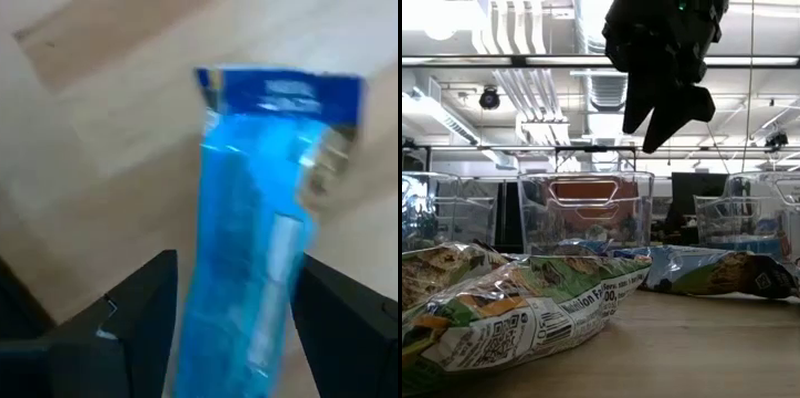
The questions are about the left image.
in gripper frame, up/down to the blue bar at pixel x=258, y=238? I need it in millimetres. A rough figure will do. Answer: up: 16
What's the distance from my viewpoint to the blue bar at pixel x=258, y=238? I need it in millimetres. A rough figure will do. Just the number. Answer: 91
